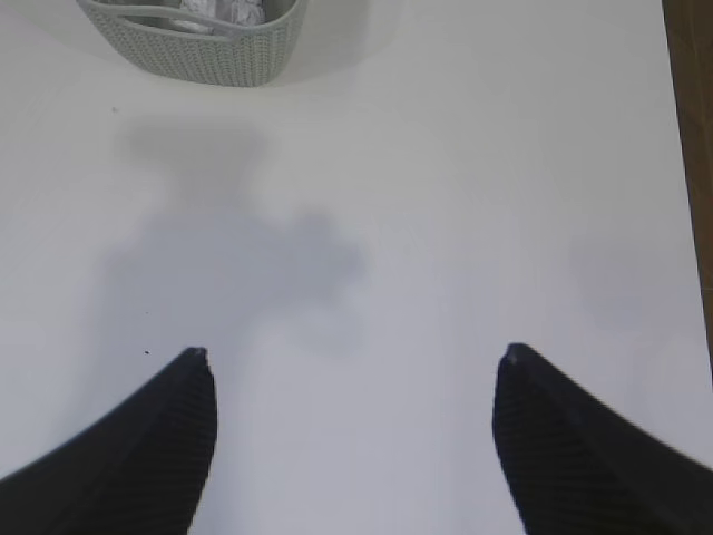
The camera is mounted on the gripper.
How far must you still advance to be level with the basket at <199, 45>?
28.0 cm along the approach axis.
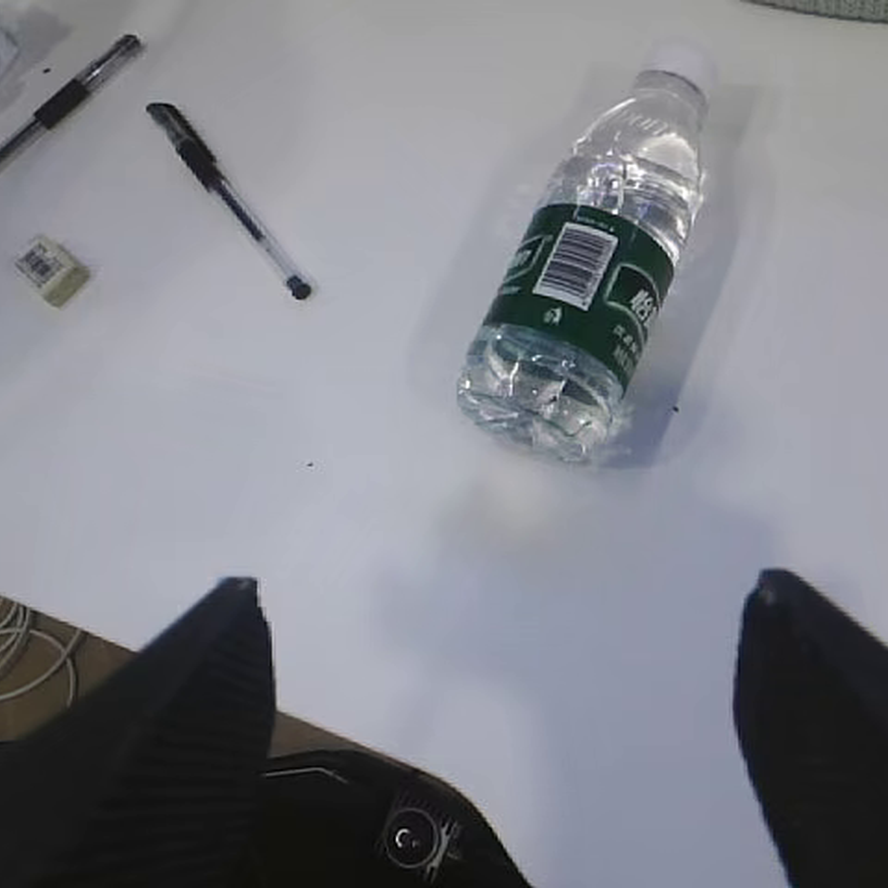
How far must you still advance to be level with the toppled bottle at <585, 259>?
21.9 cm along the approach axis.
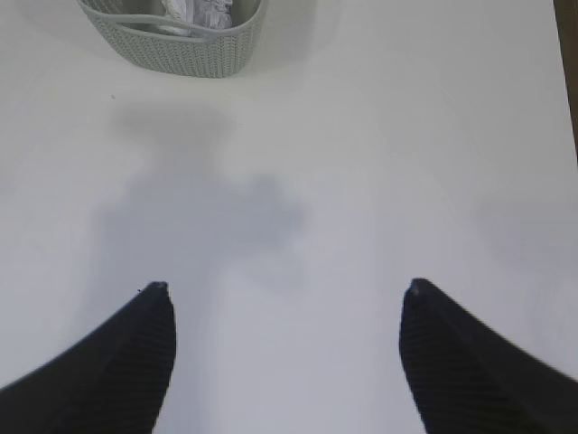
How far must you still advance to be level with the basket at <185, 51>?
28.9 cm along the approach axis.
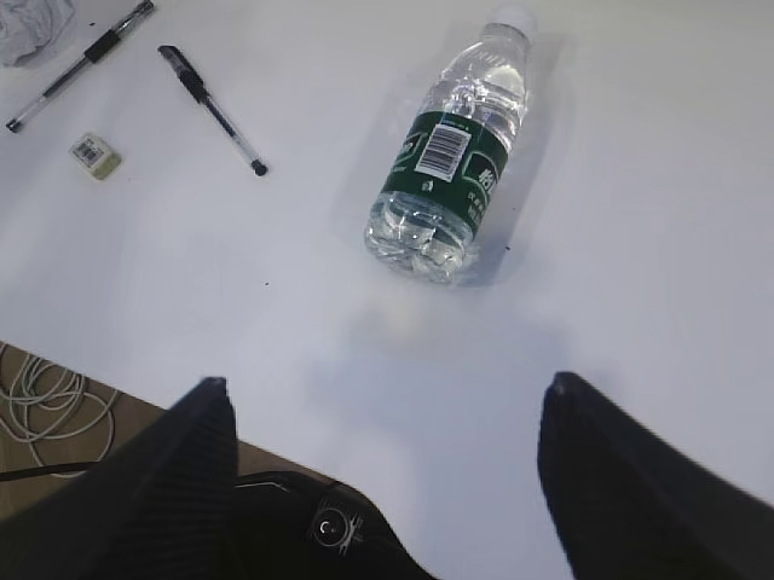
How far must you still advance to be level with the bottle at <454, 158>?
21.6 cm along the approach axis.
